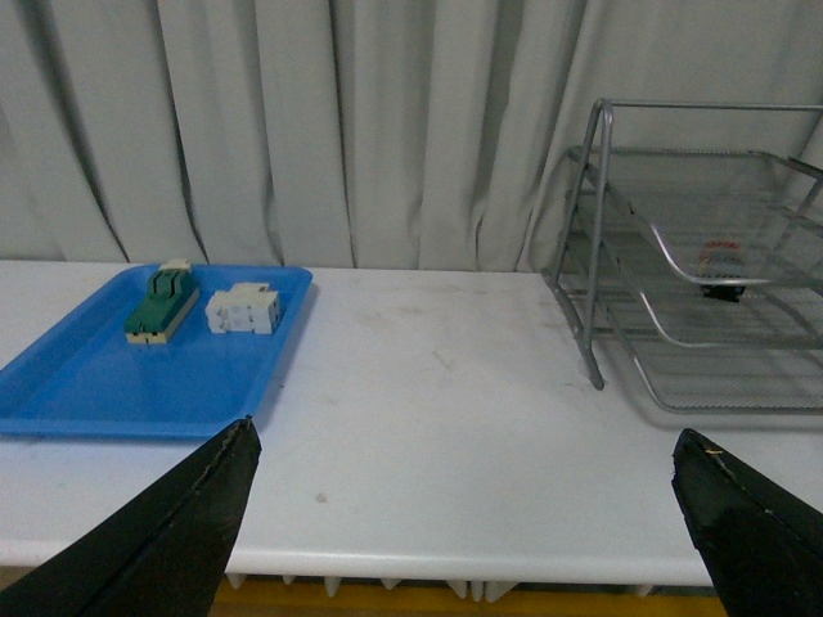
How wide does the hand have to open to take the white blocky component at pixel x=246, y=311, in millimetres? I'd say 83 mm.
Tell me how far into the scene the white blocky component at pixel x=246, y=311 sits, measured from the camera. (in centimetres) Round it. 59 cm, roughly.
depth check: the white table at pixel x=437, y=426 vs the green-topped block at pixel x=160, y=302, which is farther The green-topped block.
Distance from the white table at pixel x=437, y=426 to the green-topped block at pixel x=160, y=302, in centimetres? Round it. About 37 cm apart.
